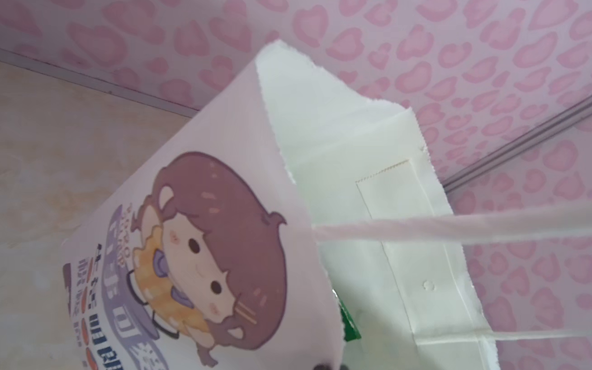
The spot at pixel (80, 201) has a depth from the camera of 458 mm.
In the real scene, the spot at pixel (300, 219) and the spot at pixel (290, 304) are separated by 25 mm, point to point.
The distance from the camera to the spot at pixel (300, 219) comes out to 86 mm.
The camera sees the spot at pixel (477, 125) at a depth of 709 mm.
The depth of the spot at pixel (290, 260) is 89 mm.
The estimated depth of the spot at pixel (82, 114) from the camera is 513 mm.
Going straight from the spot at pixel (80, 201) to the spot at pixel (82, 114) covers 135 mm.
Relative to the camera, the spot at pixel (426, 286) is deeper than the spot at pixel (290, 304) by 106 mm.
